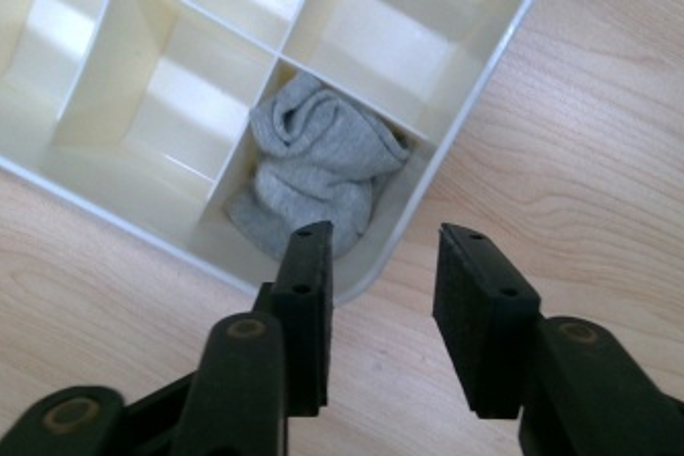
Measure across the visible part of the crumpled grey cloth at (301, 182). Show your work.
Real size ≈ 6.4 cm
Edges: (261, 248), (352, 100)
Apparent size = sqrt((352 - 261)^2 + (248 - 100)^2) = 174 px
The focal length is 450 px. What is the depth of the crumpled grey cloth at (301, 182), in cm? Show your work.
Distance = focal length * real size / apparent size = 450 * 6.4 / 174 = 16.6 cm
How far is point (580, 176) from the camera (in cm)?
20.0
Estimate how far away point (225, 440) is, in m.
0.049
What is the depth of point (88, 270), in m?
0.212
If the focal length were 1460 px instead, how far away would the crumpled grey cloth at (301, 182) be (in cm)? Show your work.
Distance = focal length * real size / apparent size = 1460 * 6.4 / 174 = 53.7 cm
